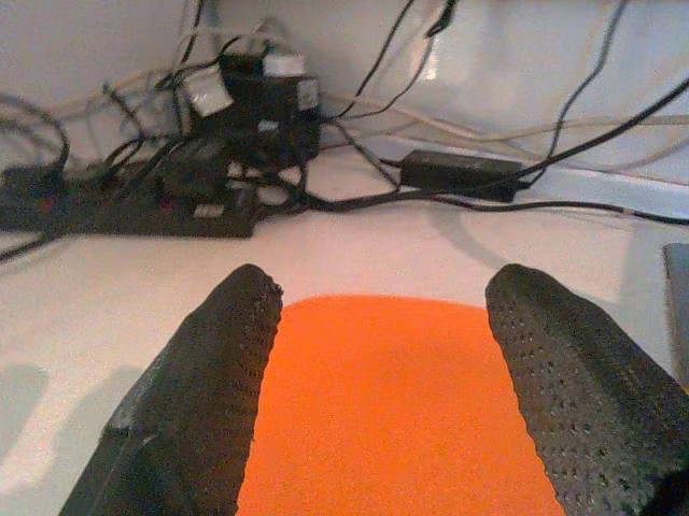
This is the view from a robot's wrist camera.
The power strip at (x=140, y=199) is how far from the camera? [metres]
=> 0.397 m.
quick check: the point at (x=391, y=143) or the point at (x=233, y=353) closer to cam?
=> The point at (x=233, y=353).
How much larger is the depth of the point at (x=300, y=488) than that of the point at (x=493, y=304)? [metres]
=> 0.085 m.
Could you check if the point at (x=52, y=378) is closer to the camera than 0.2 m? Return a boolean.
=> False
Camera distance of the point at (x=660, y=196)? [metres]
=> 0.438 m.
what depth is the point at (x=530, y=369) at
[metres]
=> 0.083 m.
